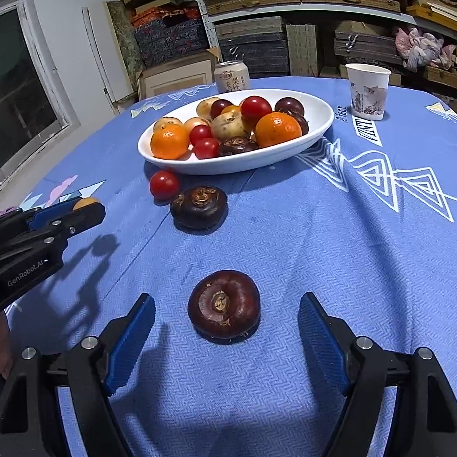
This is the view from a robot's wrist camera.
A tray lid slides in from the camera's right side. Which is hidden last: the white printed cup or the dark brown chestnut-like fruit at 223,307?
the dark brown chestnut-like fruit
For a time-of-flight sensor at the lens, would the white printed cup or the dark brown chestnut-like fruit at 223,307 return its echo earlier? Answer the white printed cup or the dark brown chestnut-like fruit at 223,307.
the dark brown chestnut-like fruit
If the image is rotated 180 degrees, which side of the white printed cup does the dark brown chestnut-like fruit at 223,307 end up on: left or right?
right
If the camera swivels sideways, in which direction, left or right, does the white plate at 318,112 get centred before it is lost?
right
